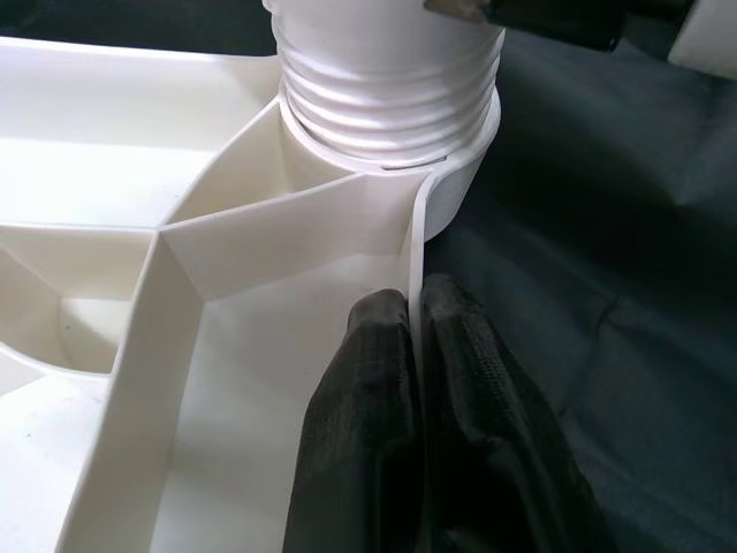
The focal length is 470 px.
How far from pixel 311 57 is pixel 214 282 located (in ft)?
0.221

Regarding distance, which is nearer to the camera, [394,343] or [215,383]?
[394,343]

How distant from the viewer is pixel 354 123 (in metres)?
0.113

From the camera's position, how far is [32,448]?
13.0cm

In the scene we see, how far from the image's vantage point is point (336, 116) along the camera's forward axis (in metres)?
0.114

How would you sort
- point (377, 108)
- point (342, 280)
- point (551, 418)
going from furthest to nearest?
point (342, 280) → point (377, 108) → point (551, 418)

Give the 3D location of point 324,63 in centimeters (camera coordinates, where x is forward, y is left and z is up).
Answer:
(10.3, 1.1, 4.6)

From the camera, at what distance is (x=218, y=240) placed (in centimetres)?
12.4

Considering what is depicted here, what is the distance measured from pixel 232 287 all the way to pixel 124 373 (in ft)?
0.130

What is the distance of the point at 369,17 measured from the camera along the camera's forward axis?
0.301 feet

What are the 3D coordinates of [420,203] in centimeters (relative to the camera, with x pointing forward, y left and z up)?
(11.3, -1.2, 1.7)

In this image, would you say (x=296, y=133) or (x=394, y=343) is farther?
(x=296, y=133)

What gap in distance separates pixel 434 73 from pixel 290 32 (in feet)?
0.107

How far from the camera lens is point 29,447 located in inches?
5.11

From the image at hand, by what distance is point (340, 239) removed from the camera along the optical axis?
0.449 ft

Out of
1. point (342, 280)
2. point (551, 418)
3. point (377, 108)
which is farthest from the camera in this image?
point (342, 280)

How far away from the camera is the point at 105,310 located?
0.491ft

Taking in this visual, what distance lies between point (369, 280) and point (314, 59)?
0.209 feet

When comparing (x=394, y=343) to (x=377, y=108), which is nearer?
(x=394, y=343)

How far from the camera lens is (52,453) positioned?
0.424 feet

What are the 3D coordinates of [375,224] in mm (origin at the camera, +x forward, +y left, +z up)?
(135, -1, 15)

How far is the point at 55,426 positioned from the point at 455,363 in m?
0.126

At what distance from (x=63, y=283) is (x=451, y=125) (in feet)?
0.418
